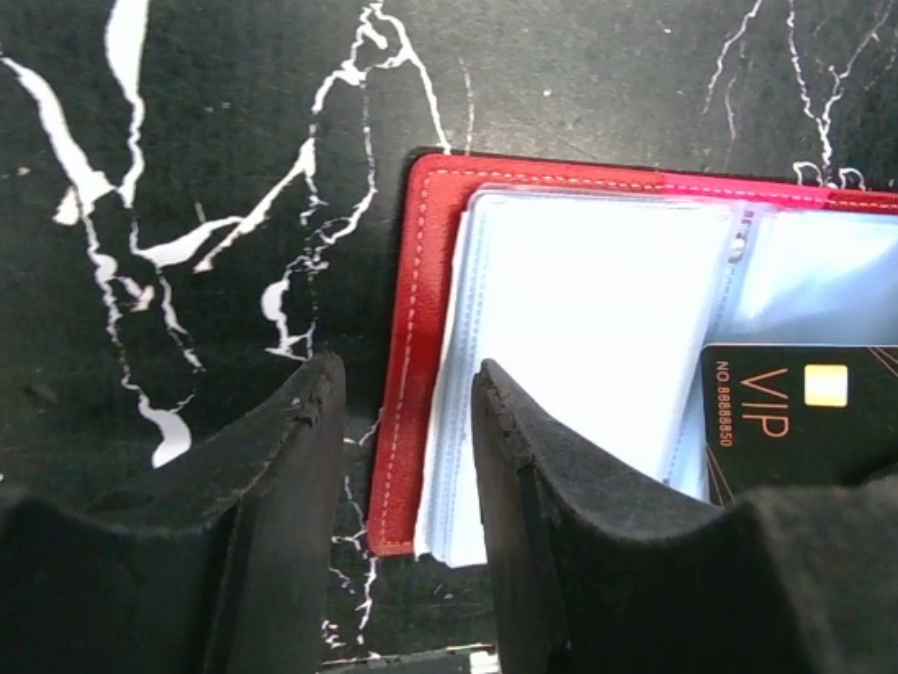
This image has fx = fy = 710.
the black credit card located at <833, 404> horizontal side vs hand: right
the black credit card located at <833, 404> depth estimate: 16.2 centimetres
